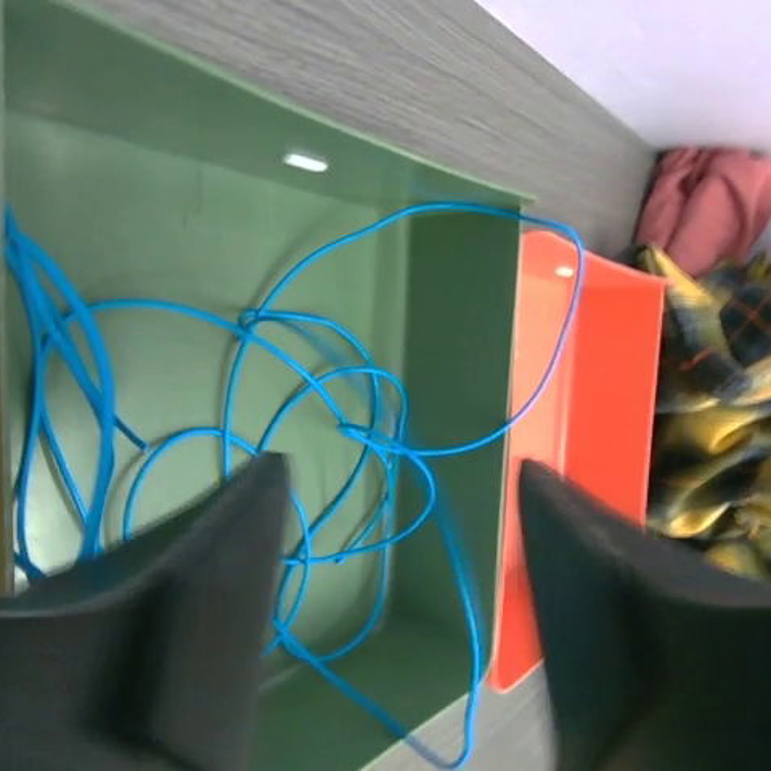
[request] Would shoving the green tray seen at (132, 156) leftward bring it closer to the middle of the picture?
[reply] no
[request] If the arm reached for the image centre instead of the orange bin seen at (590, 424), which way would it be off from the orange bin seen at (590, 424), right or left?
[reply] left
